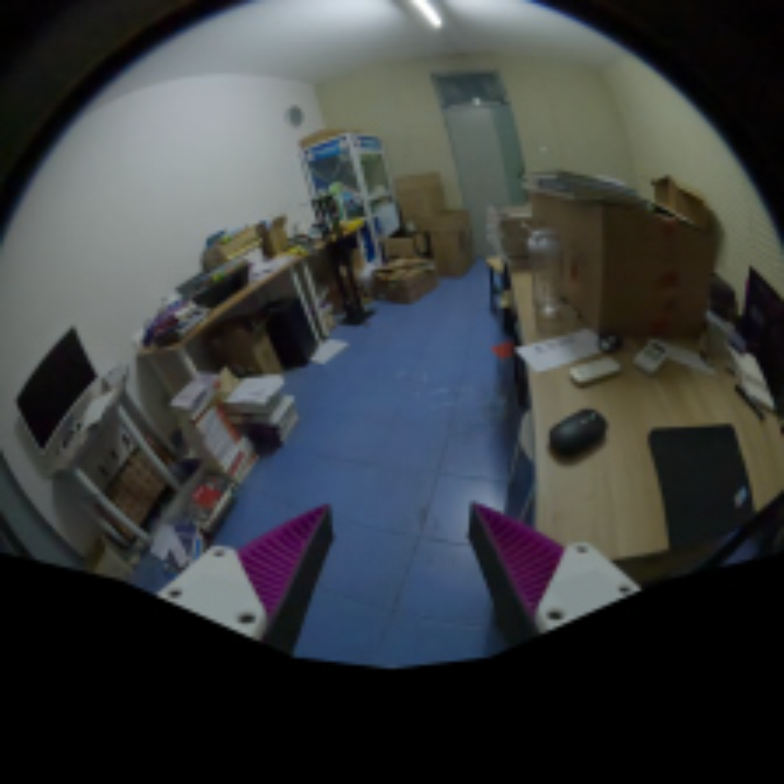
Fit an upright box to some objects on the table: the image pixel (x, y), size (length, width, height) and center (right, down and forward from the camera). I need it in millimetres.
- black computer mouse: [579, 432]; [102, 48, 32]; [267, 61, 379] mm

